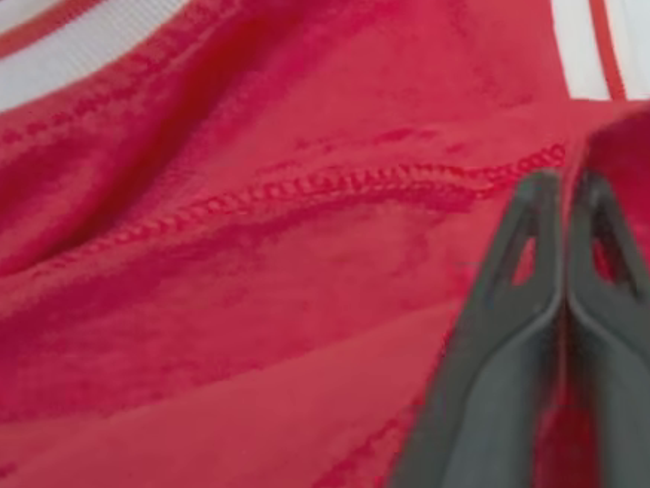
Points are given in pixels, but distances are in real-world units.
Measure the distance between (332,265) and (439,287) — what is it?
19 millimetres

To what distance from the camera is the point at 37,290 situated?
0.444 ft

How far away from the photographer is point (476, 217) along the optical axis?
127mm

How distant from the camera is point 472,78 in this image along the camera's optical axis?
0.147m

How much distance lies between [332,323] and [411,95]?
0.050 meters

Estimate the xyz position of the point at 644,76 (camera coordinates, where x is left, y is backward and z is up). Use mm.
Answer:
(-67, -142, 35)

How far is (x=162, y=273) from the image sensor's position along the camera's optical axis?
136mm

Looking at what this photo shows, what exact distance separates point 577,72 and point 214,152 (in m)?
0.075

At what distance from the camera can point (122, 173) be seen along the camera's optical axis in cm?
14.7

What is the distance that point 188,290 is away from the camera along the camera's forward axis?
0.135m

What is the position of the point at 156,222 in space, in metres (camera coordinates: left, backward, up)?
(0.028, -0.138, 0.004)

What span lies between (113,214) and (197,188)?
1.5 cm

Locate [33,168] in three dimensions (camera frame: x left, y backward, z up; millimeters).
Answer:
(49, -144, 14)

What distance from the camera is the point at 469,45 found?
0.150 m

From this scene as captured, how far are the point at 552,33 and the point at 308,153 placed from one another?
0.058 metres

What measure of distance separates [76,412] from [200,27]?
0.230 feet

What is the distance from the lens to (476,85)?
0.479 feet

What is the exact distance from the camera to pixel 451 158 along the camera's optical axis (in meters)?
0.133
